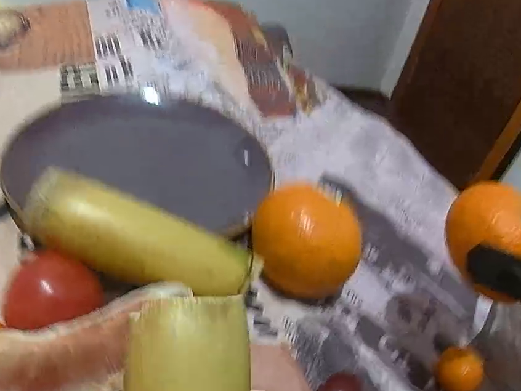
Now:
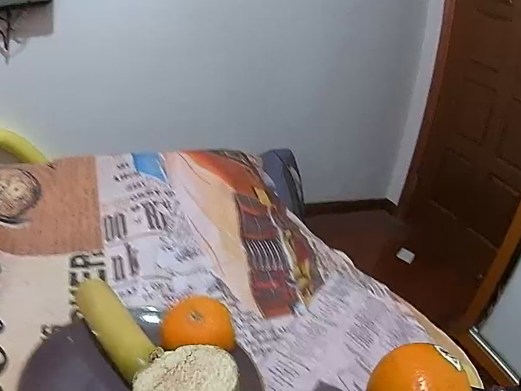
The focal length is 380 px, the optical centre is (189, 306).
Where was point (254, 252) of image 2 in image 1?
[251, 69]
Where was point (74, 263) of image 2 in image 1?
[65, 70]
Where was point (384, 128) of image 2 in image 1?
[382, 20]
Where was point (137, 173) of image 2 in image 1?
[130, 7]
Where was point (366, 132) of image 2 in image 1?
[363, 20]
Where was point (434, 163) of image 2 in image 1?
[431, 61]
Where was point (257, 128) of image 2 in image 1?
[250, 3]
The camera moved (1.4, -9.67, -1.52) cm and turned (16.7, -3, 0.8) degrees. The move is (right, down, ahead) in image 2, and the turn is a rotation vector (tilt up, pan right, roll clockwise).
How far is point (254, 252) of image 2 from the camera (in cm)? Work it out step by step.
Match in image 1: (251, 69)
Lens distortion: too large to triangulate
Depth by eye ≈ 46.8 cm
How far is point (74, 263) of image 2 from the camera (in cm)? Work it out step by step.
Match in image 1: (65, 70)
Lens distortion: too large to triangulate
Depth by eye ≈ 43.9 cm
